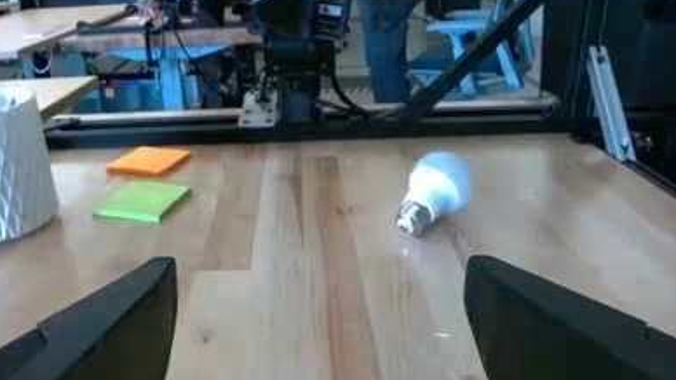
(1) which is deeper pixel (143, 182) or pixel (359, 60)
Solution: I think pixel (359, 60).
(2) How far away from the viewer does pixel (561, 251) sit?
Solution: It's 46 cm away.
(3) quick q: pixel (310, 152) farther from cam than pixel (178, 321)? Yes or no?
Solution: Yes
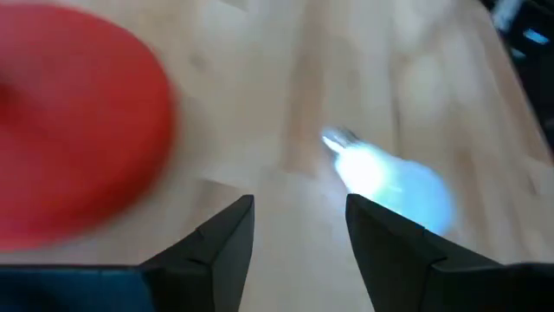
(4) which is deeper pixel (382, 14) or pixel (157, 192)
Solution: I think pixel (382, 14).
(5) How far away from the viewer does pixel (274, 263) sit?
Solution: It's 17 cm away.
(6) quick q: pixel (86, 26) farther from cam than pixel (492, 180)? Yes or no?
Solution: No
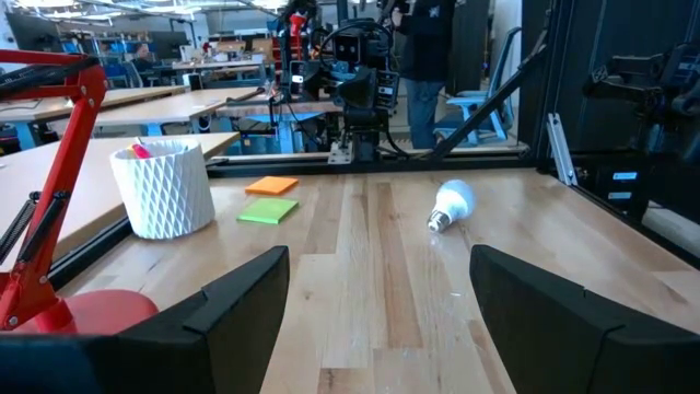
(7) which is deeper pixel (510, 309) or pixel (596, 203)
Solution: I think pixel (596, 203).
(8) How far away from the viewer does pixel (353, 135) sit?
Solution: It's 73 cm away.
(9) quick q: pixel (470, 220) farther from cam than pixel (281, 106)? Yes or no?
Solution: No
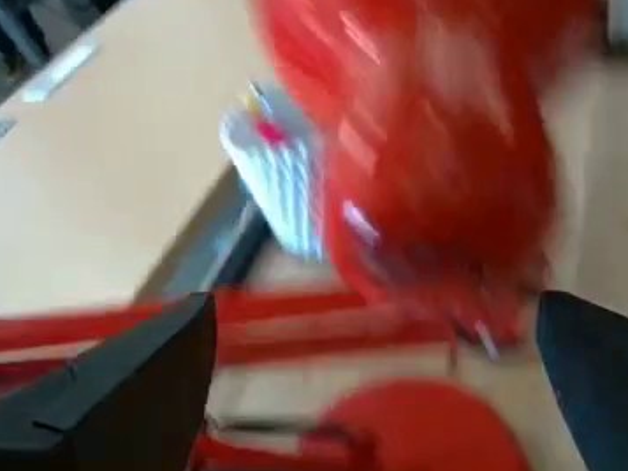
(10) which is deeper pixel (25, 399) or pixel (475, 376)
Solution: I think pixel (475, 376).
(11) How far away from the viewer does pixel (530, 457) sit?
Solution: It's 34 cm away.
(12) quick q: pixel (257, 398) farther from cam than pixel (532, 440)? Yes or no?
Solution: Yes
